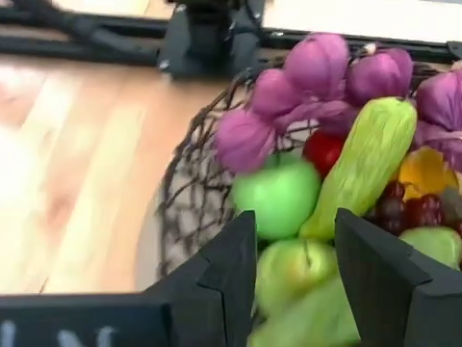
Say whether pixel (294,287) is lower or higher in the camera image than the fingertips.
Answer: Lower
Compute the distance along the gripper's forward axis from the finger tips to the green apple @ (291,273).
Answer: 84 millimeters
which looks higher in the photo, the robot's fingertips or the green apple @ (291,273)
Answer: The robot's fingertips
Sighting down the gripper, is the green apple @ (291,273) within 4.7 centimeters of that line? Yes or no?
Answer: No
